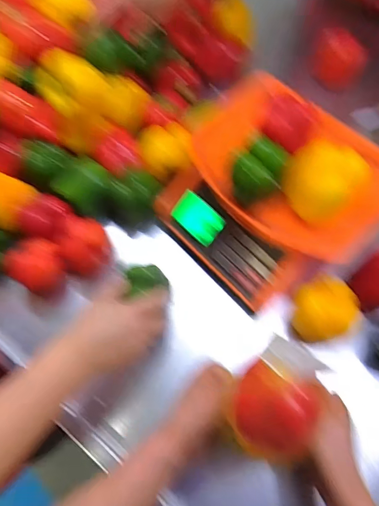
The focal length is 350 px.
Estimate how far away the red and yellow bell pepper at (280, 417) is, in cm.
28.7
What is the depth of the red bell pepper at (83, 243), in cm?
55.2
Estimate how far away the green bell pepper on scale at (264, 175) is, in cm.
45.0
